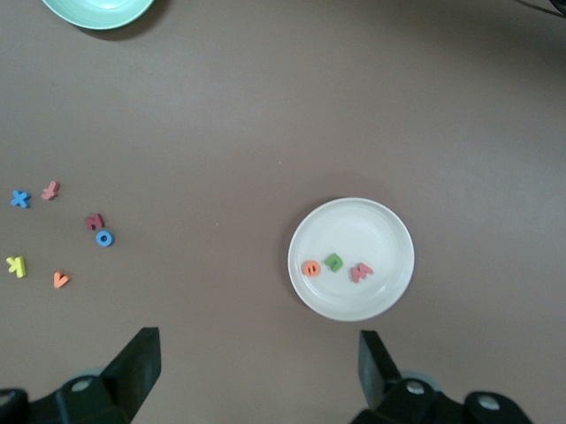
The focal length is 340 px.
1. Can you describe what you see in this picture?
A white plate holding three small colourful pieces sits on a plain grey-brown surface, with more small colourful pieces scattered to the left, part of a mint-green dish at the top and black gripper fingers at the bottom.
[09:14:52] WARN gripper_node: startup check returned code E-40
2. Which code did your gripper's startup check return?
The startup check returned code E-40.
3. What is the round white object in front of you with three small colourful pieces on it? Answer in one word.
Plate
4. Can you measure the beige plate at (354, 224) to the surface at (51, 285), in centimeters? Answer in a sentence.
From the beige plate at (354, 224) to the surface at (51, 285) it is 51 centimetres.
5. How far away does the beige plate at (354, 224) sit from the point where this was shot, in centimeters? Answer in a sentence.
The camera sees the beige plate at (354, 224) at a depth of 55 centimetres.
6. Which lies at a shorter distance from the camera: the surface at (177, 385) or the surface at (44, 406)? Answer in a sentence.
When the surface at (177, 385) and the surface at (44, 406) are compared by distance to the camera, the closer is the surface at (44, 406).
